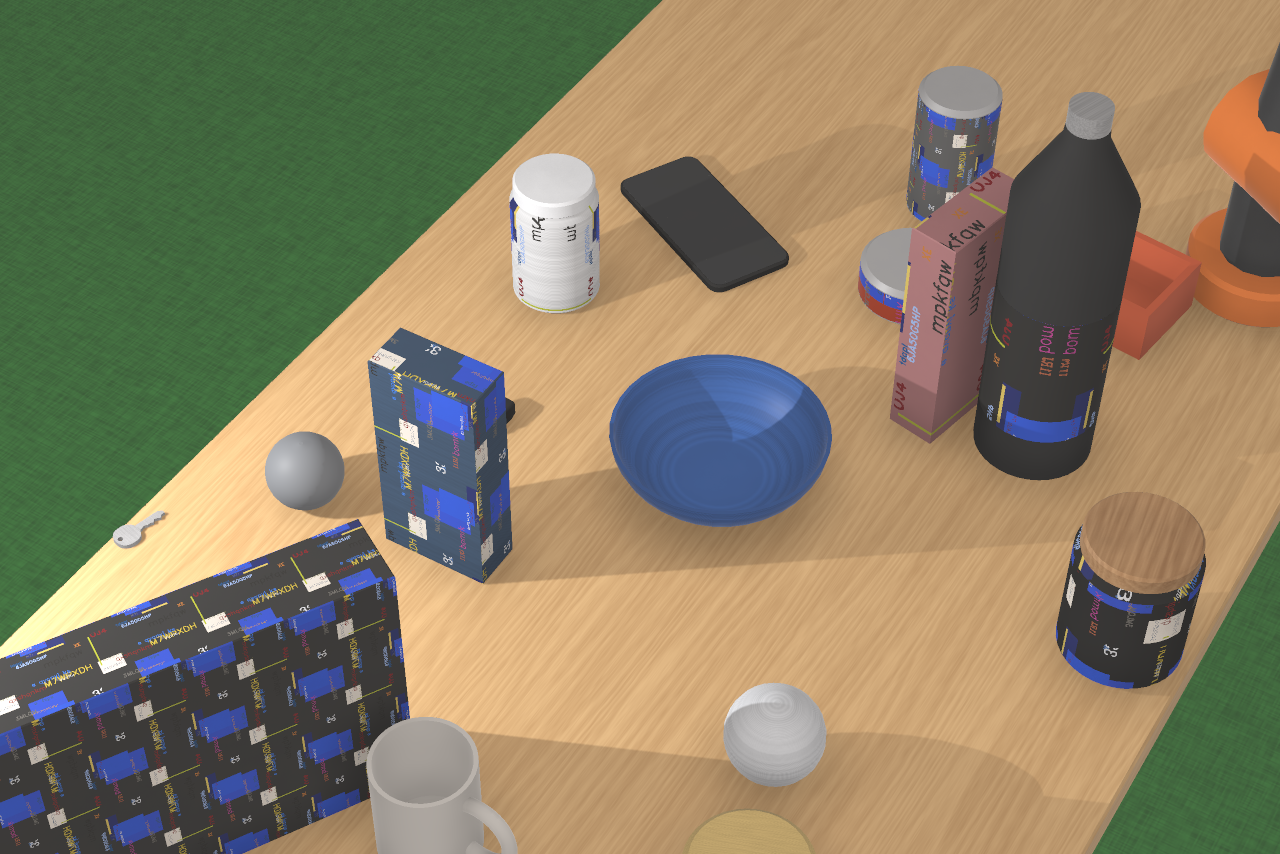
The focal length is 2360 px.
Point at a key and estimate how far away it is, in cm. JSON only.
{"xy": [134, 532], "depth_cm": 168.5}
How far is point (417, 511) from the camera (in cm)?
164.2
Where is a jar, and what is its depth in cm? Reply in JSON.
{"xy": [1131, 590], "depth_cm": 152.4}
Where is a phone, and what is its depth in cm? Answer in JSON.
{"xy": [704, 224], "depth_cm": 191.6}
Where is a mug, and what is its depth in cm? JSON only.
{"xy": [430, 776], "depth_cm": 151.2}
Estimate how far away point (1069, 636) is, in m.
1.59
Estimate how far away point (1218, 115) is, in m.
1.79
